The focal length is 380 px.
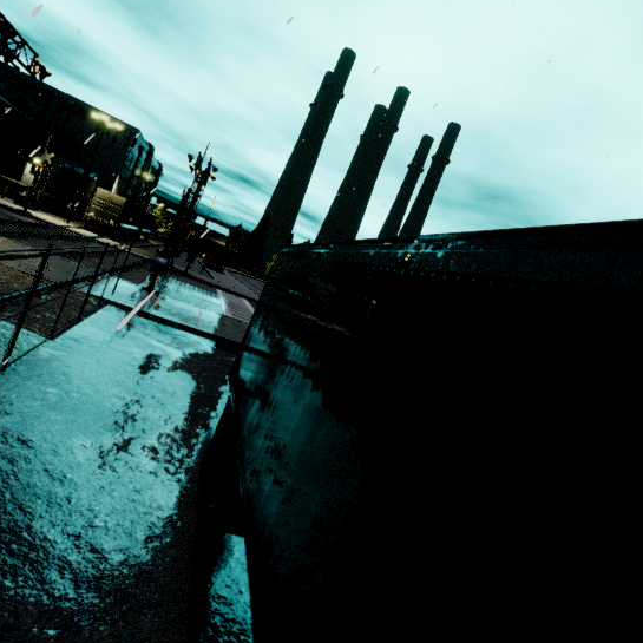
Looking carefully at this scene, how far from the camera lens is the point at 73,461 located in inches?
204

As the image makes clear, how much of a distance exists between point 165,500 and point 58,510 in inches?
50.6

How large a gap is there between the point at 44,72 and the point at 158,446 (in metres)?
23.4

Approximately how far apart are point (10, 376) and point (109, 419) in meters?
1.60

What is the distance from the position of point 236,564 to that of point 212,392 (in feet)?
18.3

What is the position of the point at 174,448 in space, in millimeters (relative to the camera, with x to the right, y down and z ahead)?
(-2526, 2180, 6622)

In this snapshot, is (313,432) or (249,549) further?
(249,549)

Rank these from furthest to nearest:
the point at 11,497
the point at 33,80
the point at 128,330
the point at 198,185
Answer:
1. the point at 33,80
2. the point at 198,185
3. the point at 128,330
4. the point at 11,497

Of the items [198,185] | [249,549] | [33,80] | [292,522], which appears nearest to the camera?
[292,522]

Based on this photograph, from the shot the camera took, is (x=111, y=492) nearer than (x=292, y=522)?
No

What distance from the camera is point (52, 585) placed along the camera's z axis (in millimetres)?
3625

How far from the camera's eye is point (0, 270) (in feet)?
36.9

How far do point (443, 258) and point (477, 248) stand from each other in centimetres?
20

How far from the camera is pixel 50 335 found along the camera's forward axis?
806 centimetres

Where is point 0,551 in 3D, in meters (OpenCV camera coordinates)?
(-2.92, 2.09, 3.58)

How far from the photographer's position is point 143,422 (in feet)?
23.1

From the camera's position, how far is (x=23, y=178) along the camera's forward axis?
43242mm

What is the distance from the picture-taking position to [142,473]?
18.6 feet

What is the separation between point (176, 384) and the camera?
9.44m

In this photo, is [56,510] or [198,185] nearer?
[56,510]

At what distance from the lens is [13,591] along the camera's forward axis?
3380mm

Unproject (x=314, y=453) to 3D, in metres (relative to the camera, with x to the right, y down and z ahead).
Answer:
(-0.05, 0.94, 2.74)

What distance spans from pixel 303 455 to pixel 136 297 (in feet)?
46.7
